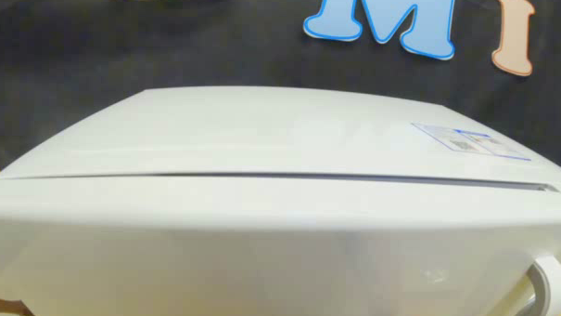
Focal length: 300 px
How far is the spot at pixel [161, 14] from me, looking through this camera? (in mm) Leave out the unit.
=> 471
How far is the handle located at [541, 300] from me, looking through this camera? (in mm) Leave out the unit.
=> 99
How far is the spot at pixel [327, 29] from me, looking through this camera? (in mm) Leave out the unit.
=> 563
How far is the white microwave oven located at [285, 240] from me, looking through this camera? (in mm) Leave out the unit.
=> 97
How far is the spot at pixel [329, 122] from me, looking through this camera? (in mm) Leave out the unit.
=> 214
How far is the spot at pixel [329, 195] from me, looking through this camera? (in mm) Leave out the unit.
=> 106
